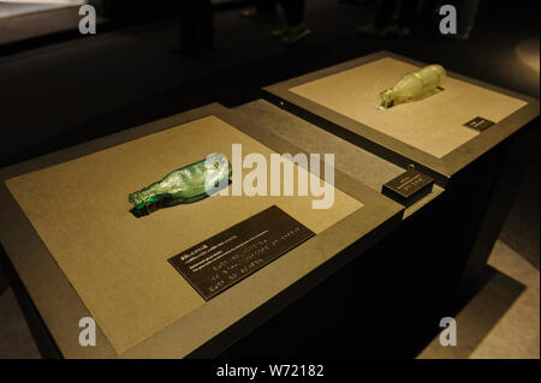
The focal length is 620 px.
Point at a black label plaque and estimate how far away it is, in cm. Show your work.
Pixel: (239, 251)
Opposite edges: (184, 277), (301, 223)
Apparent size = sqrt((301 - 184)^2 + (277 - 223)^2) = 129 px
Actual size: about 19.7 cm
Depth = focal length * actual size / apparent size = 620 * 19.7 / 129 = 94.7 cm
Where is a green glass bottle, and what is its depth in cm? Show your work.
Pixel: (184, 185)
Opposite edges: (132, 209), (230, 166)
Apparent size = sqrt((230 - 132)^2 + (209 - 166)^2) = 107 px
Actual size: about 17.9 cm
Depth = focal length * actual size / apparent size = 620 * 17.9 / 107 = 103.7 cm
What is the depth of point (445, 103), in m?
1.430
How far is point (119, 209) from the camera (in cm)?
102.0
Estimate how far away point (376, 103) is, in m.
1.411
